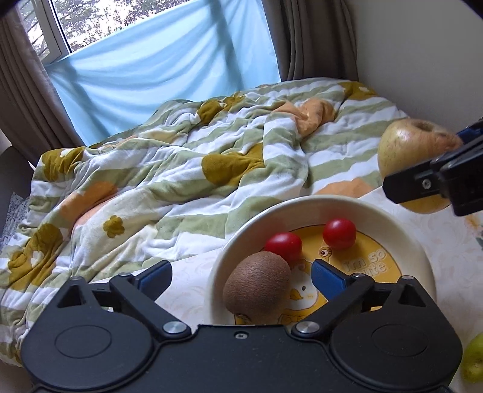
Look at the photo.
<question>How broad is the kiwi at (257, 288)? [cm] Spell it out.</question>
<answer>Five centimetres.</answer>
